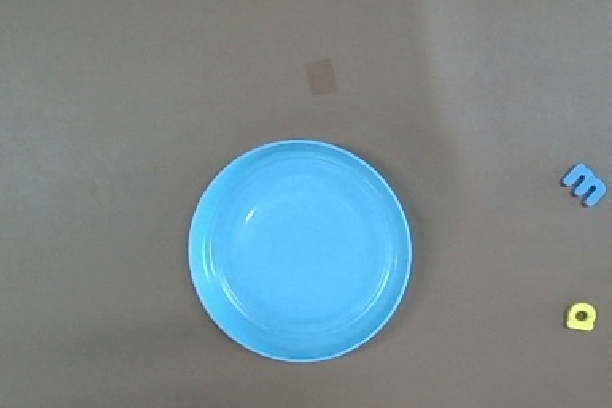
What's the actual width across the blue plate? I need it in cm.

Something like 19.7 cm.

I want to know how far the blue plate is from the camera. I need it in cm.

Around 56.4 cm.

